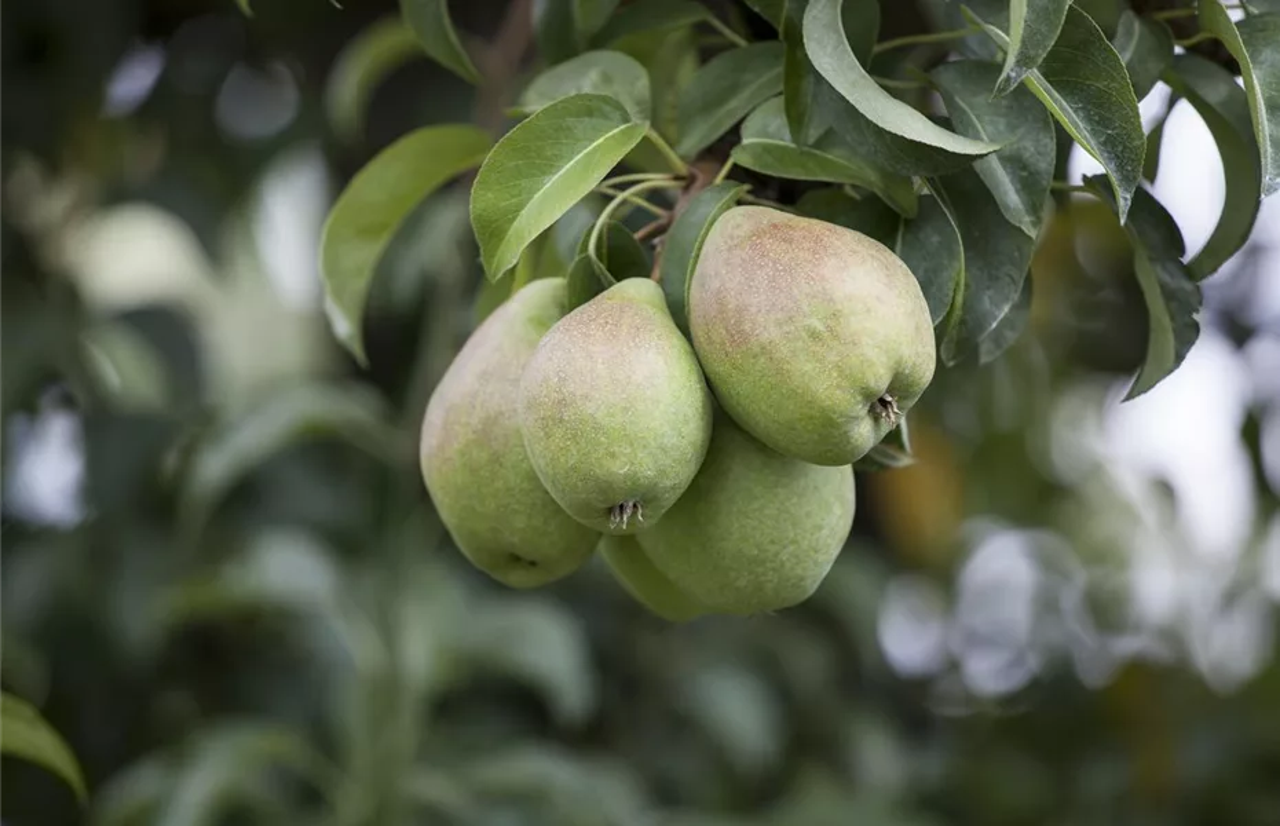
The length of the cluster of pear at (661, 426) is what? No need to be exact. Reply in plain English. -> That's around 13 centimeters.
What is the distance between the camera and the cluster of pear at (661, 426)? No need to be exact. Reply in plain English. -> About 56 centimeters.
Who's farther from the camera here, the green pear at (497, 452) or the blurred leaf at (384, 216)? Reply in plain English. -> The blurred leaf lies farther out.
